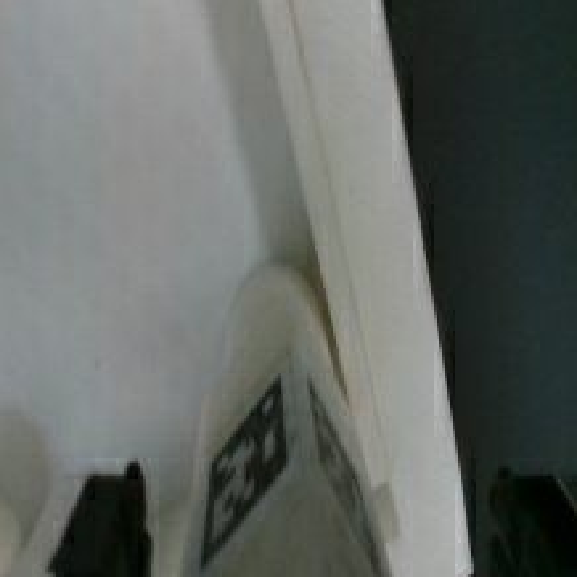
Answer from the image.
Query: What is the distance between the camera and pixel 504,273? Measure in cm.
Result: ~14.9 cm
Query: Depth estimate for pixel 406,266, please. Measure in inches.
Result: ~4.5 in
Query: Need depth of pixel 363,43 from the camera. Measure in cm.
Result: ~10.2 cm
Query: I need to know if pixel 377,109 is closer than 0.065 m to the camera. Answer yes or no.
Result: No
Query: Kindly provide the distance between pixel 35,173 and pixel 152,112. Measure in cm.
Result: ~3.7 cm
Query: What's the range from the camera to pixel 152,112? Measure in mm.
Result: ~128 mm
